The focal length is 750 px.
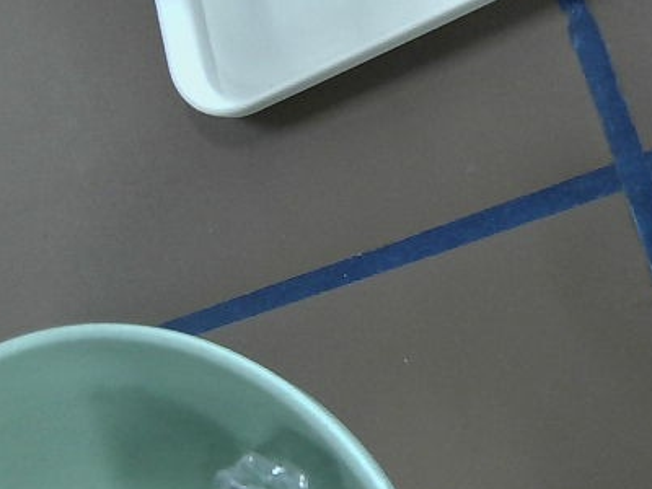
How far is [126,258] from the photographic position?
357 millimetres

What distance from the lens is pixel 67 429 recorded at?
0.635 ft

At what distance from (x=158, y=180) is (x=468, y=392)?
0.172m

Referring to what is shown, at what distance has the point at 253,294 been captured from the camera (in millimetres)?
321

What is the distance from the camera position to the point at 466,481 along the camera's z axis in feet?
0.886

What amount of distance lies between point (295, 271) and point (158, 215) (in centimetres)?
7.7

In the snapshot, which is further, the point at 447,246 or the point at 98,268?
the point at 98,268

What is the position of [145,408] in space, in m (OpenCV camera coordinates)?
(-0.045, 0.041, 0.192)

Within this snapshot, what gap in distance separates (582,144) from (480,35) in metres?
0.058

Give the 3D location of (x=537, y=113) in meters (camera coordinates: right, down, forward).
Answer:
(0.076, -0.047, 0.268)

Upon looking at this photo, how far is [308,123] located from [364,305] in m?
0.080

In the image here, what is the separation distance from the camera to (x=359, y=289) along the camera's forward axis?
11.71 inches

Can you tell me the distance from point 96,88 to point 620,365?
10.67 inches

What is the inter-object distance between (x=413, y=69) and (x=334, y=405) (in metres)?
0.136

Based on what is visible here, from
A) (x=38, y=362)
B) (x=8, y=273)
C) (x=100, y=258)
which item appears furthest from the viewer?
(x=8, y=273)

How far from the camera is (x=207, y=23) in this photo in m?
0.342

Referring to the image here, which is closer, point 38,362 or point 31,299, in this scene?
point 38,362

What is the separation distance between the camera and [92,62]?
1.236 feet

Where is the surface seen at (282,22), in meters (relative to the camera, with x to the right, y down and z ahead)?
(-0.018, -0.094, 0.322)

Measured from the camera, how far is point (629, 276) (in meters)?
0.248

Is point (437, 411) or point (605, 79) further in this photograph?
point (437, 411)

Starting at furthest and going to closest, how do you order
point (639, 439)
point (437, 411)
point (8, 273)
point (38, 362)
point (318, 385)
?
1. point (8, 273)
2. point (318, 385)
3. point (437, 411)
4. point (639, 439)
5. point (38, 362)

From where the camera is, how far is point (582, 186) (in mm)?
258
